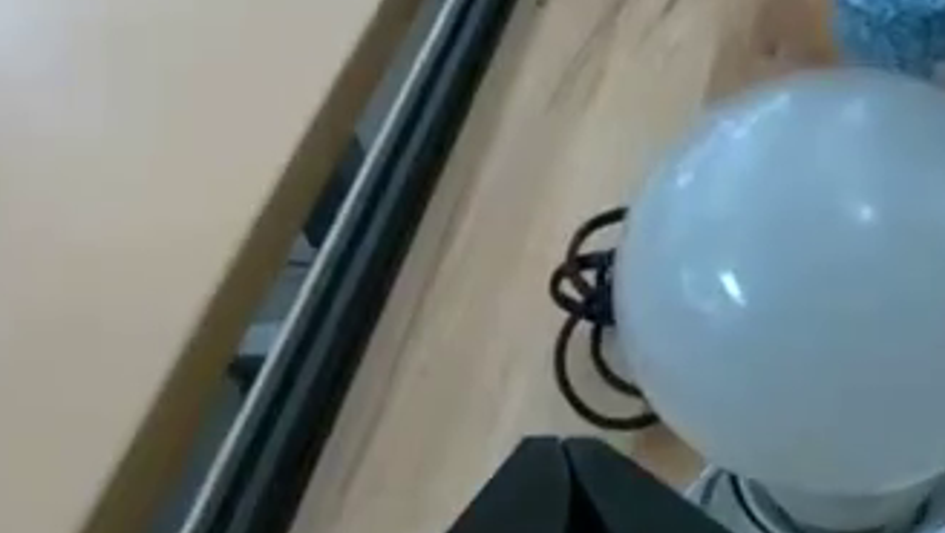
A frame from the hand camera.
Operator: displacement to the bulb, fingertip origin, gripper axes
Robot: right by 33 millimetres / up by 25 millimetres / forward by 9 millimetres
